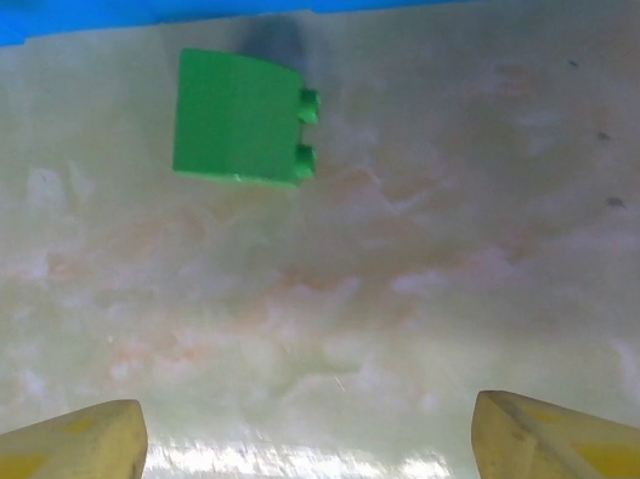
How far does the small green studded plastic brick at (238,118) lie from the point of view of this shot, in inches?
4.8 inches.

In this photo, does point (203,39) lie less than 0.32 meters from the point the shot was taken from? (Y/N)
Y.

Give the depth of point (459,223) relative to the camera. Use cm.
14.2 centimeters.

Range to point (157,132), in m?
0.150 meters.

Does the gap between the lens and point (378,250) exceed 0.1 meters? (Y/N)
Y.

